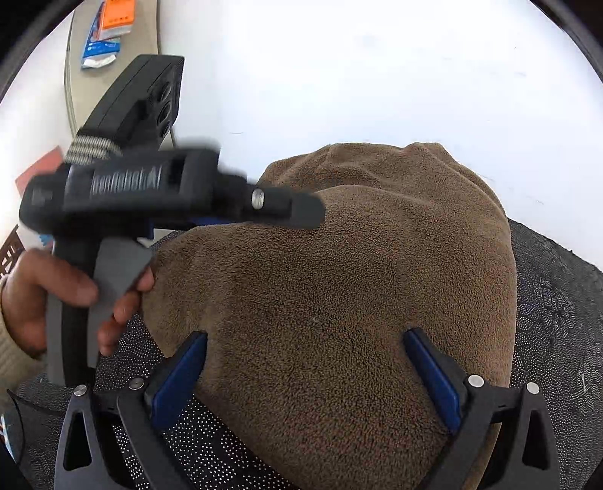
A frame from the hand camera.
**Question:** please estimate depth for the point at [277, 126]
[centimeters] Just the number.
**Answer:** 56.0

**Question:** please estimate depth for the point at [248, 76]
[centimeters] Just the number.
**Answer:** 48.7

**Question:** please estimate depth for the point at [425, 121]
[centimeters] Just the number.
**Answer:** 39.8

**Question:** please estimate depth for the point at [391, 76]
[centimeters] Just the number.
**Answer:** 36.8

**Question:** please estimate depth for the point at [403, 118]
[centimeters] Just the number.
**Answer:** 41.8

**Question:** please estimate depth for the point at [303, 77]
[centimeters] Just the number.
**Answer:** 45.1

